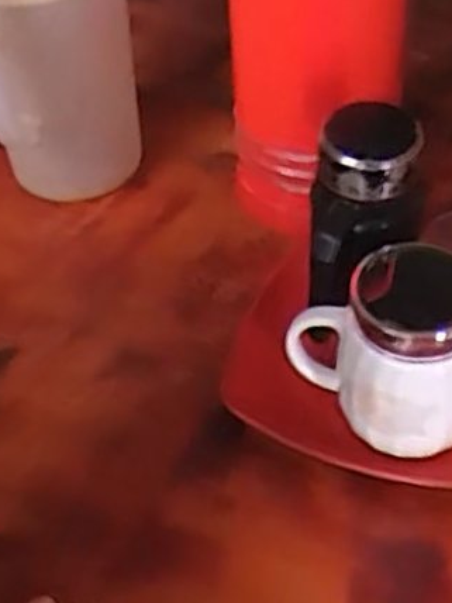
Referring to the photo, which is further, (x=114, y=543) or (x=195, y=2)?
(x=195, y=2)

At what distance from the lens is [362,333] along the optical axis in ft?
1.776

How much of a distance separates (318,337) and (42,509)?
19.4cm

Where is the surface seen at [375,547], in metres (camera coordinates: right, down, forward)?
(0.086, 0.139, 0.558)

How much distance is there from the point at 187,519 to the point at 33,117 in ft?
1.074

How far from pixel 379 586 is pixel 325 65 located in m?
0.324

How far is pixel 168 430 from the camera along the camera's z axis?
62.0cm

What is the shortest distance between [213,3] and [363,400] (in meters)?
0.497

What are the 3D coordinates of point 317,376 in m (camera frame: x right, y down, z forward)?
(0.059, 0.047, 0.617)

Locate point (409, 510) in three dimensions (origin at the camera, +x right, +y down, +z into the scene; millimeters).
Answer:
(109, 123, 574)

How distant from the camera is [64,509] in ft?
1.943

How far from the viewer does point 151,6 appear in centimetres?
101.3

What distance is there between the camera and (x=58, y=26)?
66.4 cm

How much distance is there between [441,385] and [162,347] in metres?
0.204

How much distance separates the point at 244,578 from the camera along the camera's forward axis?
21.72 inches

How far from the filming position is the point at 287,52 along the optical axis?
63.1 cm

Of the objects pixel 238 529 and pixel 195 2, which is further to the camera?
pixel 195 2

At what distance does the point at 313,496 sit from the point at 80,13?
0.353 m

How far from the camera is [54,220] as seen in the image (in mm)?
786

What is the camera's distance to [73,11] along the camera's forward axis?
0.654m
